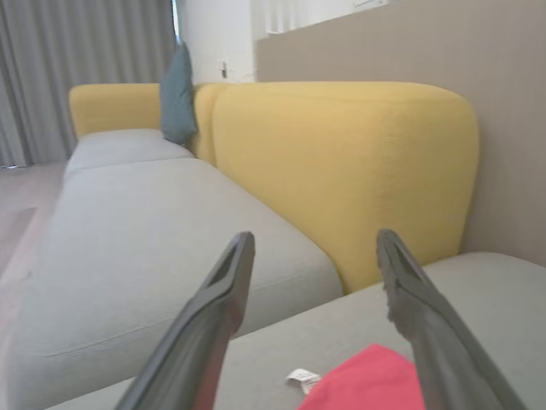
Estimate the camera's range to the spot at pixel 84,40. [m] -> 3.006 metres, roughly.
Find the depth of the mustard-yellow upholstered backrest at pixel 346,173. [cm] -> Maybe 62.0 centimetres.
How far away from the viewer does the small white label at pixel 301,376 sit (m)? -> Around 0.329 metres.
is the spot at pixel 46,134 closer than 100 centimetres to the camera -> No
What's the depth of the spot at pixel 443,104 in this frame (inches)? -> Looks like 22.4 inches.
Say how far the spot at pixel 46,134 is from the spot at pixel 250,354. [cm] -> Straight line: 347.9 centimetres.
